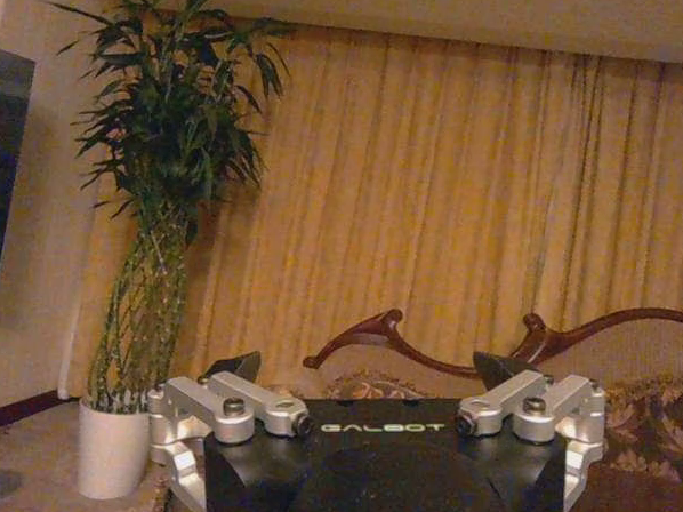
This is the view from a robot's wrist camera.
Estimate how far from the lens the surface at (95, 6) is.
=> I'd estimate 235.4 centimetres.
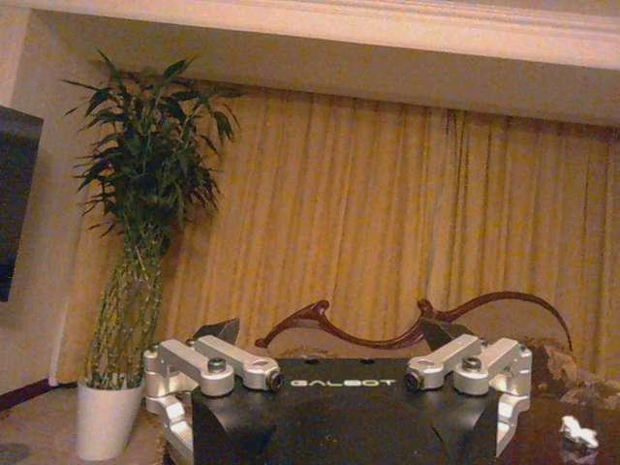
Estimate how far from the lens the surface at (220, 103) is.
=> I'd estimate 278.2 centimetres.
